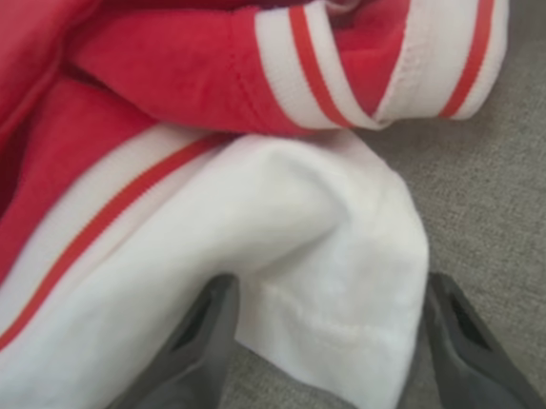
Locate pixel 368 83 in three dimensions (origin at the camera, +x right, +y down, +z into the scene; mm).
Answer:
(18, -23, 90)

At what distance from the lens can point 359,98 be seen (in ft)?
0.299

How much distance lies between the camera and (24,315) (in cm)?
9.5

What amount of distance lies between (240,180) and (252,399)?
4.2cm

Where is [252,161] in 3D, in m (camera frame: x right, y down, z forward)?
(-0.004, -0.008, 0.089)

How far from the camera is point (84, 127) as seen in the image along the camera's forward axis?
105mm

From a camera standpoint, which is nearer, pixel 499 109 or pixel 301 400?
pixel 301 400

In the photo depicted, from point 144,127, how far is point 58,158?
0.018 meters

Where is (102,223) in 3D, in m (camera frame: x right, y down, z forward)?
(-0.032, 0.004, 0.095)

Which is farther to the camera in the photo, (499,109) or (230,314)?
(499,109)

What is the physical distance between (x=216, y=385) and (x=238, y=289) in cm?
1.9

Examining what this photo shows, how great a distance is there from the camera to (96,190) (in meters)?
0.097

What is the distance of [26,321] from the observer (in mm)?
94

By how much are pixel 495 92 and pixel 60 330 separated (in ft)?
0.365

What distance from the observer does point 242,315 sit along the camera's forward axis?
0.095 metres

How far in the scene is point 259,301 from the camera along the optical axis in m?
0.092

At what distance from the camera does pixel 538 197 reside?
3.70 inches

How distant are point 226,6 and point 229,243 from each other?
2.21 inches

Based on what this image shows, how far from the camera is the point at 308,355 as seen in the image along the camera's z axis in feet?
0.278

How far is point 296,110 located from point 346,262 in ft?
0.103

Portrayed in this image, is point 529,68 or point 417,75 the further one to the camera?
point 529,68
